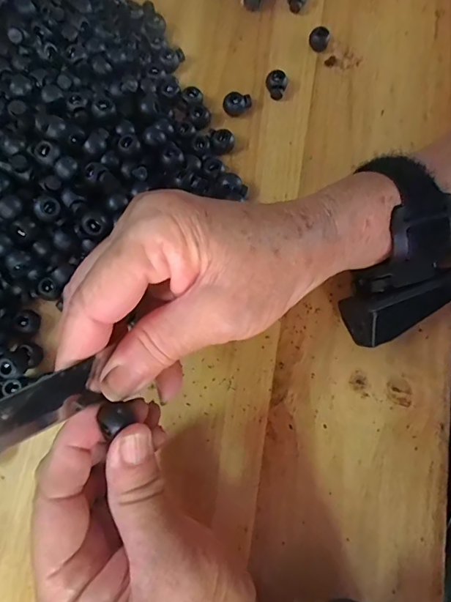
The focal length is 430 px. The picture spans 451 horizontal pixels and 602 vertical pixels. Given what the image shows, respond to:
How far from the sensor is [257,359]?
266 millimetres

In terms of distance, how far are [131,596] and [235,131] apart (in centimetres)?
27.8

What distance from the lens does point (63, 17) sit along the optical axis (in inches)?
11.87

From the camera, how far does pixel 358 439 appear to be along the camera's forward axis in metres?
0.253

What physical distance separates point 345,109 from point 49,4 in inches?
8.88

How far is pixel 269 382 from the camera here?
26.2cm

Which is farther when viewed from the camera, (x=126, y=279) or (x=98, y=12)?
(x=98, y=12)

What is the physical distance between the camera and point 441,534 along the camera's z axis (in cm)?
24.0

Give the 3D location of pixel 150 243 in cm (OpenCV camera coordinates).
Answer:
(-2.7, -2.1, 15.7)

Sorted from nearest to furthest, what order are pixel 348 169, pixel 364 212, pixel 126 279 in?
pixel 126 279 → pixel 364 212 → pixel 348 169

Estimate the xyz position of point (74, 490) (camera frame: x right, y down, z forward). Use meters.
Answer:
(-0.059, 0.074, 0.168)

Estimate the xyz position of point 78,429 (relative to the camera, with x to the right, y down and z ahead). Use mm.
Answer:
(-59, 52, 173)

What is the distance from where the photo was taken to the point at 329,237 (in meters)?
0.182

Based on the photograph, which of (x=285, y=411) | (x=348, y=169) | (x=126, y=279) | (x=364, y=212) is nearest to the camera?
(x=126, y=279)

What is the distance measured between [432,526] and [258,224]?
0.202 metres

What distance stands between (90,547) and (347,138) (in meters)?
0.292

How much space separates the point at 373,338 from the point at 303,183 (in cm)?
12.5

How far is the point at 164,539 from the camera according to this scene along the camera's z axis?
6.43 inches

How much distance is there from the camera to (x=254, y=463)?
0.819 feet

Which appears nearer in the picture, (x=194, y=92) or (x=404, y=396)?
(x=404, y=396)

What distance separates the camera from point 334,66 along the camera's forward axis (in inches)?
12.71

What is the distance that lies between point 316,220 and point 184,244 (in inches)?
2.35

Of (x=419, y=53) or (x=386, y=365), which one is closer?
(x=386, y=365)
